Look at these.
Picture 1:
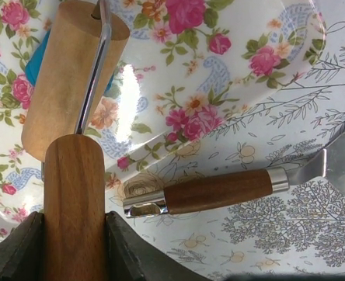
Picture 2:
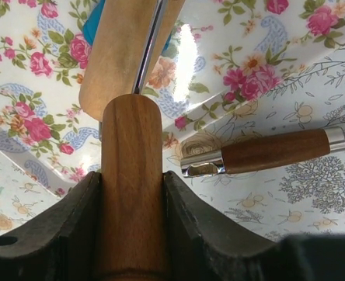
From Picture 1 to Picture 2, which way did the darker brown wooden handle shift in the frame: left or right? Right
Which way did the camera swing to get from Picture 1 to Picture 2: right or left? Left
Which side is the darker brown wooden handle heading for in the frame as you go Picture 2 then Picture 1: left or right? Left
